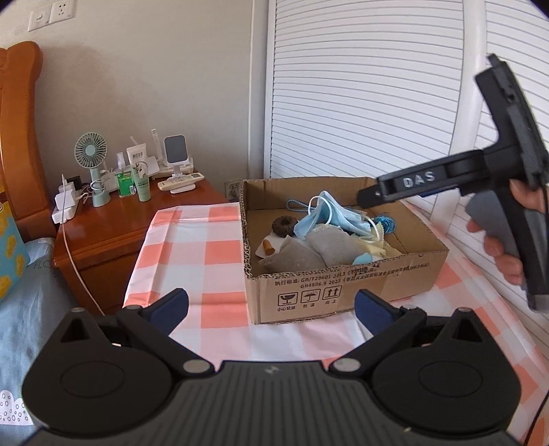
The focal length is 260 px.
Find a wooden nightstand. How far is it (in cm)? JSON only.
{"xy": [105, 237], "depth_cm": 49.7}
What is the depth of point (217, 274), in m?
0.346
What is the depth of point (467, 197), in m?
0.404
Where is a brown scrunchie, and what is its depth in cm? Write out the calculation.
Pixel: (283, 226)
Endpoints: (272, 222), (293, 228)
Apparent span = sqrt((293 - 272)^2 + (228 - 222)^2) = 22 px
True span: about 3.3 cm
Depth = focal length * true span / apparent span = 260 * 3.3 / 22 = 39.0 cm
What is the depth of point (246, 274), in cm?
23.8
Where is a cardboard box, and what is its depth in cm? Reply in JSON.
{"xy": [307, 294], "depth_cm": 25.6}
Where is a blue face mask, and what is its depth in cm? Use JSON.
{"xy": [328, 211], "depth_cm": 38.6}
